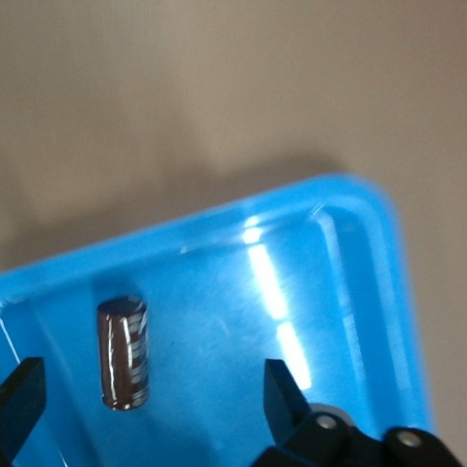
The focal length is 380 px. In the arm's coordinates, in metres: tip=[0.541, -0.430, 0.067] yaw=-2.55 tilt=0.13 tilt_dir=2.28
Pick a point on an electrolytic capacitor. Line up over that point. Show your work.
Electrolytic capacitor: pixel (123, 352)
Going straight down, the gripper lands at: (159, 312)
Gap right in the image ≈ -0.020 m
Gap up in the image ≈ -0.013 m
Image right, in the arm's axes = (cos(yaw), sin(yaw)) = (cos(-2.55), sin(-2.55)) = (-0.830, -0.558)
Image up, in the arm's axes = (-sin(yaw), cos(yaw)) = (0.558, -0.830)
Move = gap right × image right + gap up × image up = -0.020 × (-0.830, -0.558) + (-0.013) × (0.558, -0.830) = (0.009, 0.022) m
Goal = tip + move = (0.541, -0.430) + (0.009, 0.022) = (0.550, -0.408) m
Length of the move = √(0.009² + 0.022²) = 0.024 m
Lined up to begin with (within 0.02 m)? 0.024 ≥ 0.02, so no
